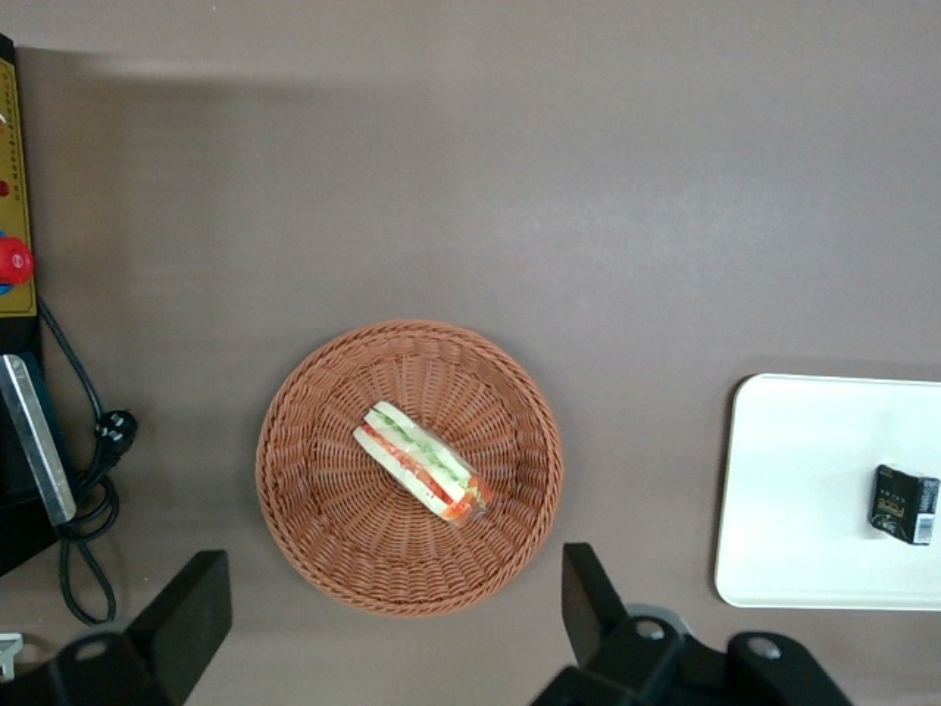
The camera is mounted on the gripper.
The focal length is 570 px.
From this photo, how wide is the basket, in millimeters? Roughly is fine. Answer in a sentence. My estimate is 293 mm.
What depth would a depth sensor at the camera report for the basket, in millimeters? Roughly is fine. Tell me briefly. Somewhere near 586 mm.
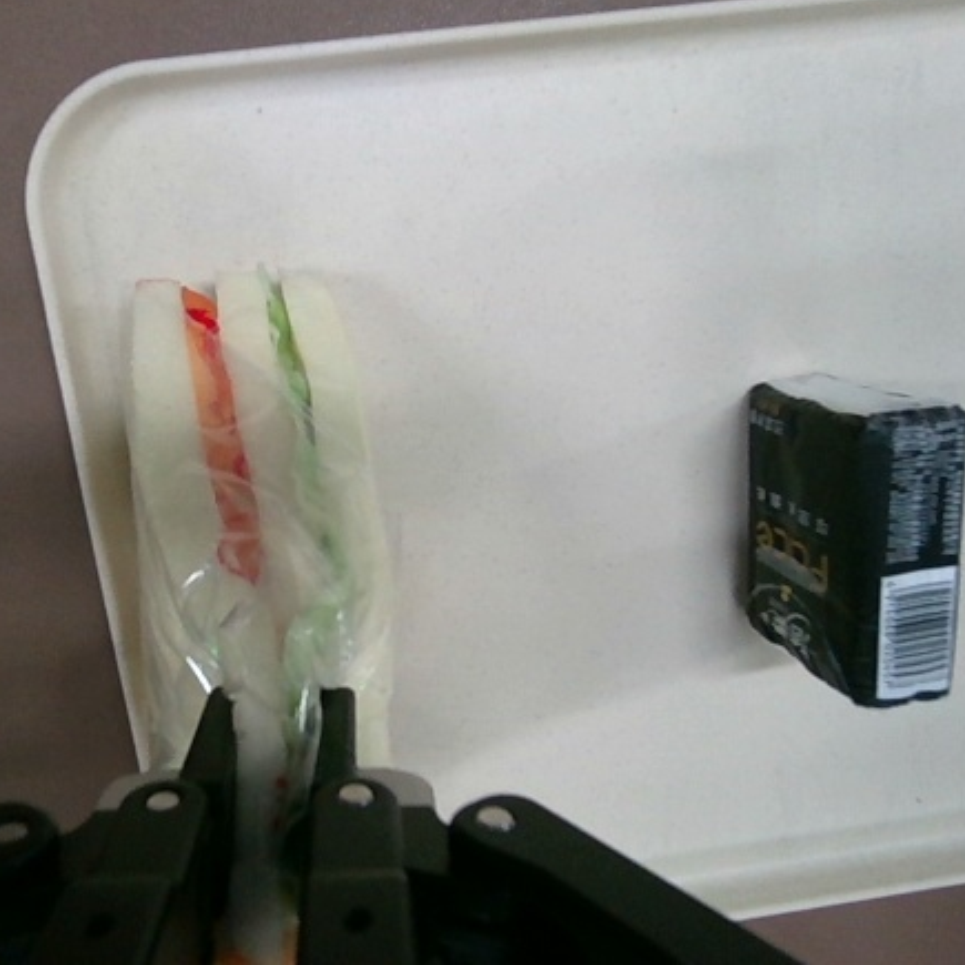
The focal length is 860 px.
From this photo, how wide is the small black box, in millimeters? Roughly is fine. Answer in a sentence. My estimate is 52 mm.
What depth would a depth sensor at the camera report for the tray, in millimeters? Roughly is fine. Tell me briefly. Somewhere near 229 mm.
